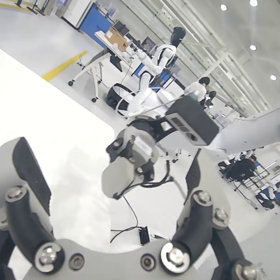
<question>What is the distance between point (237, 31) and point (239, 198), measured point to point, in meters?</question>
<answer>It comes to 4.334 meters.</answer>
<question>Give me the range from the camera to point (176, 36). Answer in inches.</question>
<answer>Around 97.4 inches.</answer>
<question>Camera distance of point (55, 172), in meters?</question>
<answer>Estimated at 0.367 meters.</answer>
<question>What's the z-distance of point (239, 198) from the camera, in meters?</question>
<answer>Approximately 4.160 meters.</answer>
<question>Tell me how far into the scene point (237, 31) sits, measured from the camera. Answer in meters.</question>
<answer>Close to 4.847 meters.</answer>
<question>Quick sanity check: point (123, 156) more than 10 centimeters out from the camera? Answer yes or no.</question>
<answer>Yes.</answer>
